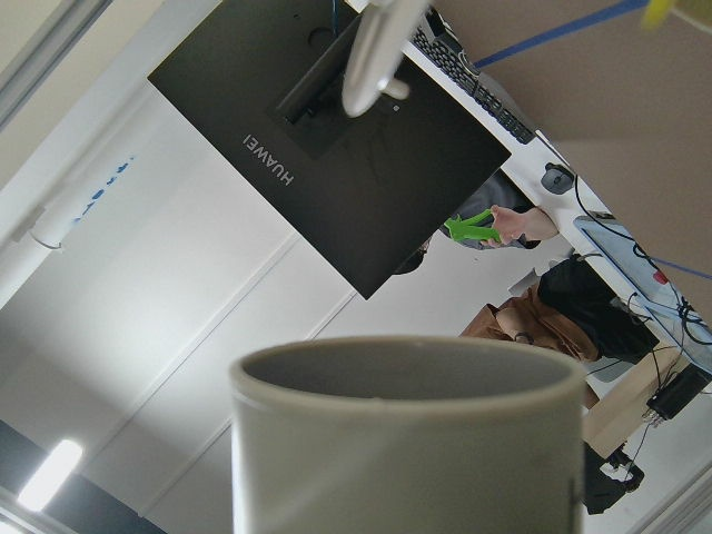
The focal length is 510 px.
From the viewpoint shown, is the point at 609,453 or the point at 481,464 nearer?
the point at 481,464

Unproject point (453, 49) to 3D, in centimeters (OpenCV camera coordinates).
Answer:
(17.7, -39.9, 95.1)

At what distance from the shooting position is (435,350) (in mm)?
161

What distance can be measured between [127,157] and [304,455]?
2232 millimetres

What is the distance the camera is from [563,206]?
4.162 feet

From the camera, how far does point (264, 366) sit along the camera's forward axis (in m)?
0.142

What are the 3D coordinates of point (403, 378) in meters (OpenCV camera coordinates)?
(0.015, 0.036, 0.165)

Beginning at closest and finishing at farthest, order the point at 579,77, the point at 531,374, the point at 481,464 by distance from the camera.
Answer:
the point at 481,464 < the point at 531,374 < the point at 579,77

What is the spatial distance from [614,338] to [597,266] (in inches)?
22.76

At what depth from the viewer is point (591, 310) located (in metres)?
1.911

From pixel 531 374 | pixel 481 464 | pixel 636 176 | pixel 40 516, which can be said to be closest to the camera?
pixel 481 464

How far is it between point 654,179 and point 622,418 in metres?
1.243

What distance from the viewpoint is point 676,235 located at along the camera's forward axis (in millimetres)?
650

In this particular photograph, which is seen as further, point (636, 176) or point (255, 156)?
point (255, 156)

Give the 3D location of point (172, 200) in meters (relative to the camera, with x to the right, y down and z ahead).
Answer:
(-0.913, -0.320, 2.548)

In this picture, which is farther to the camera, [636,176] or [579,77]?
[636,176]

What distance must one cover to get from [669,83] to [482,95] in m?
0.627

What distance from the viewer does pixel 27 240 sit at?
202.1 centimetres

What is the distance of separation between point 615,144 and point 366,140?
358 millimetres

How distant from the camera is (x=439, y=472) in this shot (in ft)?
0.295

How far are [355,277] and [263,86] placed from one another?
1.123ft

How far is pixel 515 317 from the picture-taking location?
6.573 feet

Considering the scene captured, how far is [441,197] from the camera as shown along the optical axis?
0.784 metres
